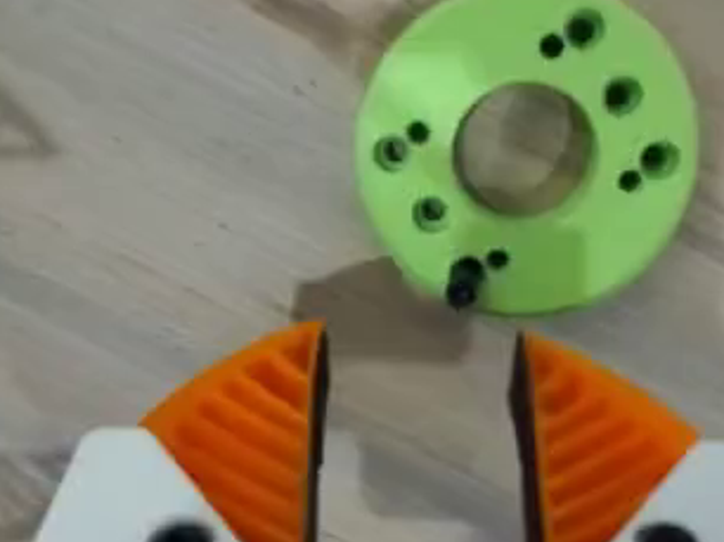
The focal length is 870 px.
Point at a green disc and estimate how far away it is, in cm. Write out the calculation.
Pixel: (540, 31)
Edges: (356, 145), (696, 145)
Apparent size = 696 - 356 = 340 px
Real size ≈ 8.9 cm
Depth = focal length * real size / apparent size = 870 * 8.9 / 340 = 22.8 cm
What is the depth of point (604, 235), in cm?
23.5
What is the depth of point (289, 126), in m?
0.250
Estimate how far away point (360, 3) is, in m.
0.239
